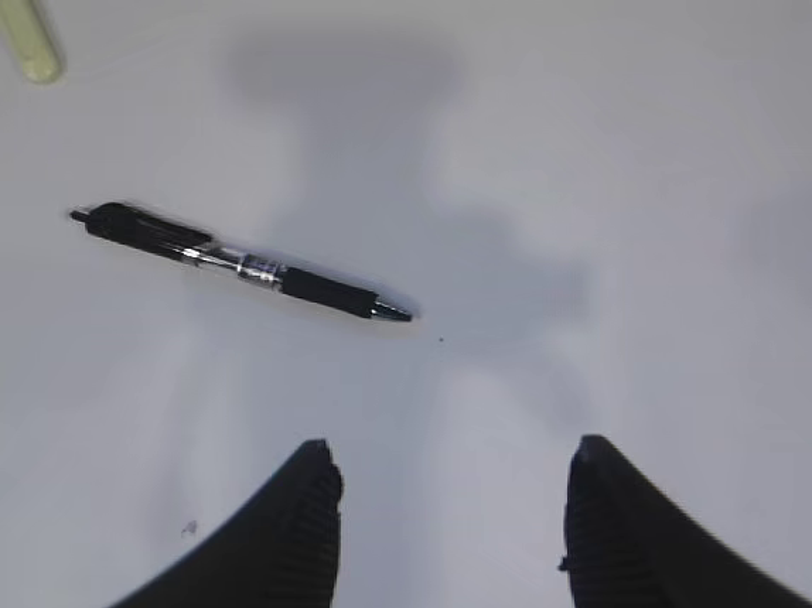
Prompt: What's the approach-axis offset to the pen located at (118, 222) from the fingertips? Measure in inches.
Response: 7.2 in

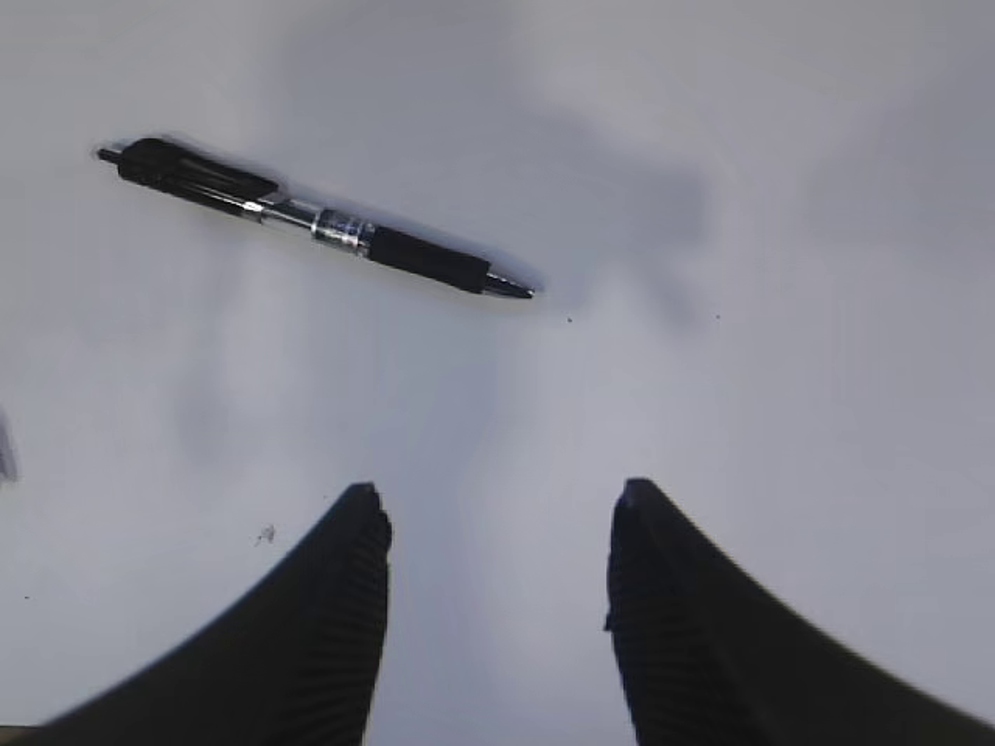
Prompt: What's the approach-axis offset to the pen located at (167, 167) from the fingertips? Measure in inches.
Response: 5.9 in

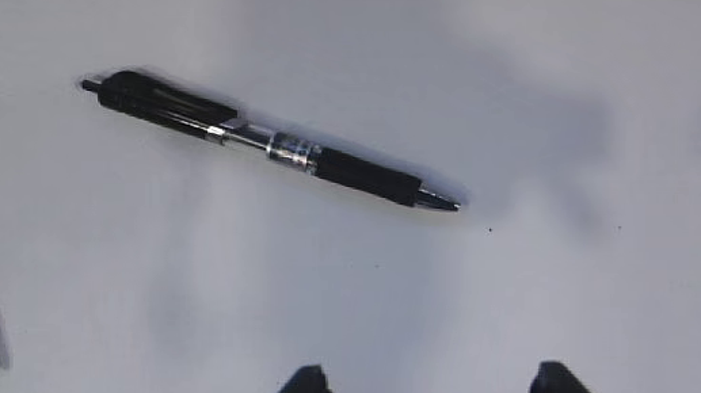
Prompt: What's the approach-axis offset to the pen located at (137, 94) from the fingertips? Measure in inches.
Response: 5.9 in

